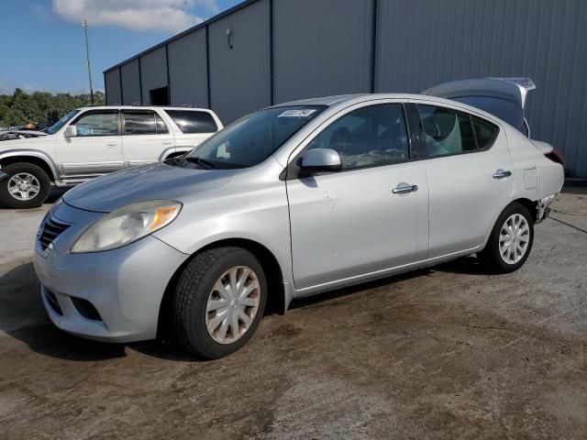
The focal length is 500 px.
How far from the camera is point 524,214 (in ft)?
15.2

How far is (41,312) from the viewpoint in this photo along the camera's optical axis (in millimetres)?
3957

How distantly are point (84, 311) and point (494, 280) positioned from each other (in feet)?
11.3

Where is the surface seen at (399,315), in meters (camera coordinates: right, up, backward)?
(0.80, -0.73, -3.79)

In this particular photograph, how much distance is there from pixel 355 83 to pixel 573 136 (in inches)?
263

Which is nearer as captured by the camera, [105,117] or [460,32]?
[105,117]

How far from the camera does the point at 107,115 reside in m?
9.22

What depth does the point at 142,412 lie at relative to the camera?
261 centimetres

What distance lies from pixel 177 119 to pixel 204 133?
56 cm

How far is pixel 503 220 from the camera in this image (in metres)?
4.46

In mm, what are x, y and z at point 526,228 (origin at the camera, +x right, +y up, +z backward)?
(2186, -82, -4684)

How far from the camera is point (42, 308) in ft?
13.2

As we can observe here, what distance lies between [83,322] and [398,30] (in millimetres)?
12654

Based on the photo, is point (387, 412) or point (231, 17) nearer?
point (387, 412)

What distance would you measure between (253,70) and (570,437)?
1963 cm

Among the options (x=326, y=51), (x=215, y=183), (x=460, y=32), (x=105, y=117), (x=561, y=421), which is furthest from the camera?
(x=326, y=51)

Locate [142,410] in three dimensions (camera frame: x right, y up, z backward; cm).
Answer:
(-79, -100, -262)

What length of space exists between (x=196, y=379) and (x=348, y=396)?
2.91 feet

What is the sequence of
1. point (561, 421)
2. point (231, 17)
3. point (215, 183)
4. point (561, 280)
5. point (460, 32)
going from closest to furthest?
point (561, 421)
point (215, 183)
point (561, 280)
point (460, 32)
point (231, 17)

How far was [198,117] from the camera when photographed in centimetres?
985

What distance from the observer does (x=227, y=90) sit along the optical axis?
2280 cm

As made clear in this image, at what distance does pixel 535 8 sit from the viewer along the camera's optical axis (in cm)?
1033

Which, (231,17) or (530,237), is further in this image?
(231,17)
